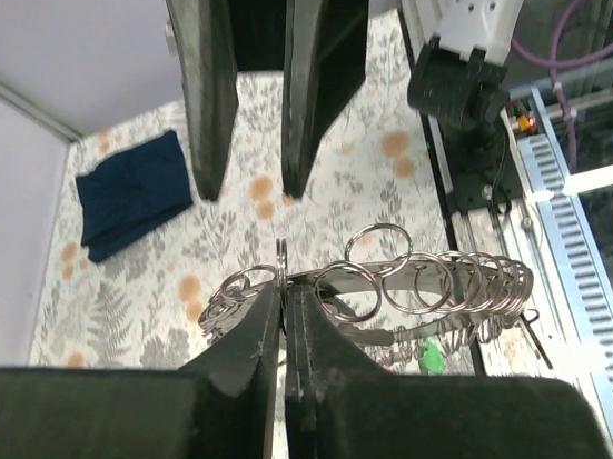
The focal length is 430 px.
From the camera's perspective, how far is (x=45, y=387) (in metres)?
0.03

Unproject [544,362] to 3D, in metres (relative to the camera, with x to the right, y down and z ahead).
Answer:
(0.231, 0.130, 0.420)

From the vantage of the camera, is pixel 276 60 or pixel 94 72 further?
pixel 94 72

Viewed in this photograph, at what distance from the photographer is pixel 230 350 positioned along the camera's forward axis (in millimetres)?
85

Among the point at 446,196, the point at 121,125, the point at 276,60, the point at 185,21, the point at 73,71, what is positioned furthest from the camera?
the point at 121,125

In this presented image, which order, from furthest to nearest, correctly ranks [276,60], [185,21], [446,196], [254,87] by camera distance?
[254,87] → [446,196] → [276,60] → [185,21]

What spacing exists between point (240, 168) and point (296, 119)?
22.84 inches

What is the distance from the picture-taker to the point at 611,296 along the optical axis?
420 mm

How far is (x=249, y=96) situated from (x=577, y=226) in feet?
1.71

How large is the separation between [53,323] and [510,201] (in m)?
0.73

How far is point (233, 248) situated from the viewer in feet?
2.06

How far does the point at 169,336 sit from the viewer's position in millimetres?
614

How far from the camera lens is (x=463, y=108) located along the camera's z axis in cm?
41.4

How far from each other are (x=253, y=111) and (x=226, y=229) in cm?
20.9

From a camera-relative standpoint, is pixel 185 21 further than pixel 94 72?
No

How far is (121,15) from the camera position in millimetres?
703

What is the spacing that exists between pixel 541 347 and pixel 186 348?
1.430 ft

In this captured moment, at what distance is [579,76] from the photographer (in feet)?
1.69

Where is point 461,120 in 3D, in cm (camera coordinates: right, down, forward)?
(14.9, -10.5, 42.3)

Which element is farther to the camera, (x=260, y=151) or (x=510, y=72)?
(x=260, y=151)

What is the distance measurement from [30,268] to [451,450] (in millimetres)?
925

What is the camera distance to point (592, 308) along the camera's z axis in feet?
1.39

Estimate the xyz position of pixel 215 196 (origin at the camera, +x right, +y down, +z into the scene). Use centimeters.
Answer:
(-2.6, -0.9, 12.1)
